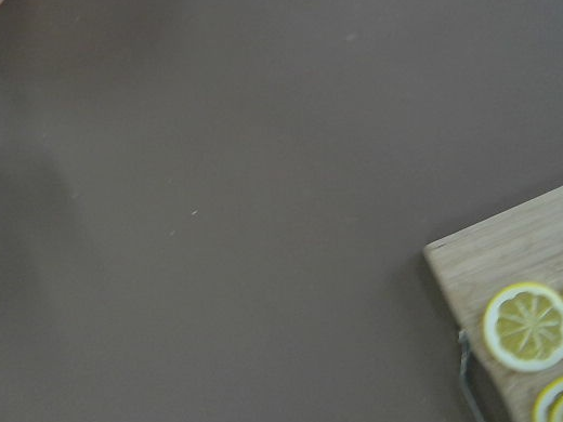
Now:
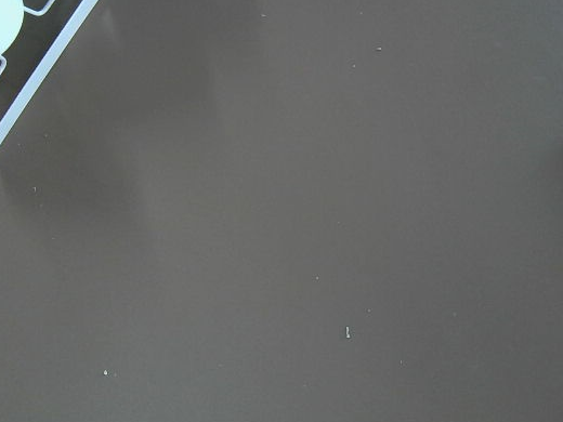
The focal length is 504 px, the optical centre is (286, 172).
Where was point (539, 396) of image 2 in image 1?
out of view
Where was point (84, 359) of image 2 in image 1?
out of view
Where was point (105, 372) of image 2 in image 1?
out of view
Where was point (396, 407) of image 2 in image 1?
out of view
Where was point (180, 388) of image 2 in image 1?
out of view
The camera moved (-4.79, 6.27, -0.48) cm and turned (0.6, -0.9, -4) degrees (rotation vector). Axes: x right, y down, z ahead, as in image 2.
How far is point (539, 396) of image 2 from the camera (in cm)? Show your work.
Same point in image 1: out of view, so can't triangulate
Depth by eye ≈ 34.6 cm
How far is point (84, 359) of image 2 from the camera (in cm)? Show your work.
Same point in image 1: out of view, so can't triangulate
Depth by eye ≈ 38.4 cm
